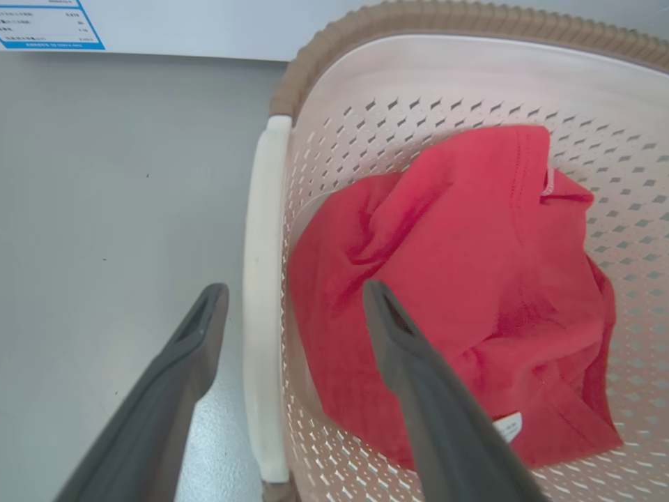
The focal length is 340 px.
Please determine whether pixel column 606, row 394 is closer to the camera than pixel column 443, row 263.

No

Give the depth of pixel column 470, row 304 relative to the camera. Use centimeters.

It's 17.2 centimetres away.

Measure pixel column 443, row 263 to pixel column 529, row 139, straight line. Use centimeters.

The distance is about 8.2 centimetres.

